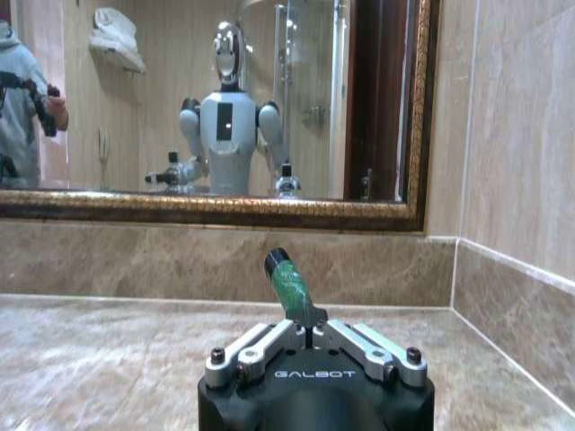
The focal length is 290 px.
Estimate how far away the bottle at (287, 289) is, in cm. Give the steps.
Actual size: about 2.6 cm
Endpoints: (276, 295), (304, 282)
Apparent size = sqrt((304 - 276)^2 + (295 - 282)^2) = 31 px
Distance from the camera = focal length * actual size / apparent size = 290 * 2.6 / 31 = 24.3 cm
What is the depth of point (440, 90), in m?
0.625
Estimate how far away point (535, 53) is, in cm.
46.2
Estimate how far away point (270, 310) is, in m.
0.629
